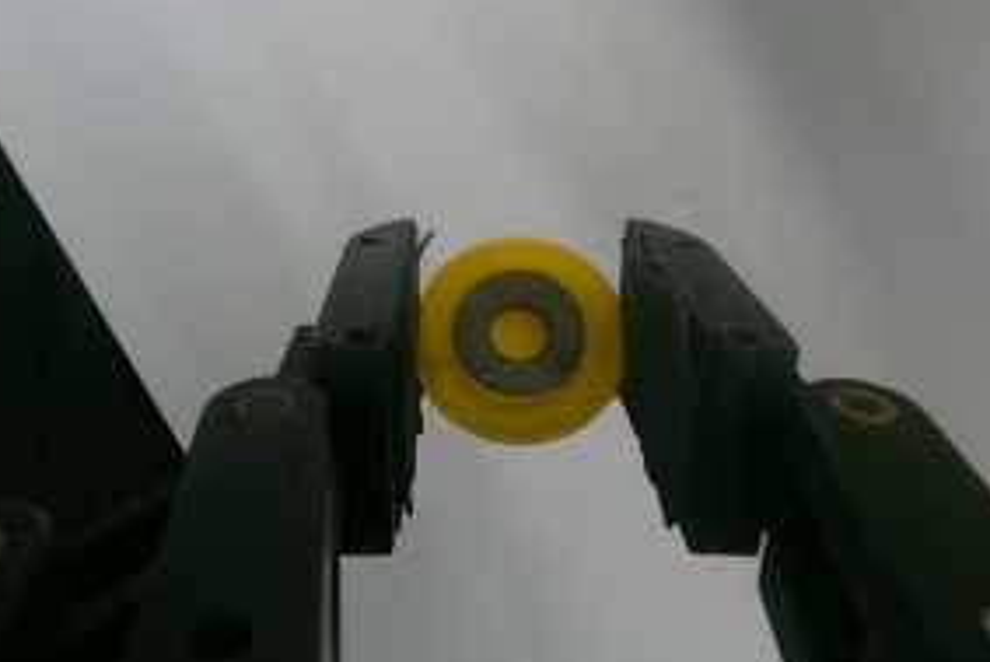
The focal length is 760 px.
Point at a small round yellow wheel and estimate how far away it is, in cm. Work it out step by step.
Location: (519, 362)
Endpoints: (519, 239), (519, 443)
Size in pixels = 443 - 239 = 204 px
Actual size ≈ 2.4 cm
Depth = focal length × actual size / size in pixels = 760 × 2.4 / 204 = 8.9 cm
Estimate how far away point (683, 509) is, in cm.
7.8
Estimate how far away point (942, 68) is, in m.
0.197
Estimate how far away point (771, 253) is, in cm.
20.9
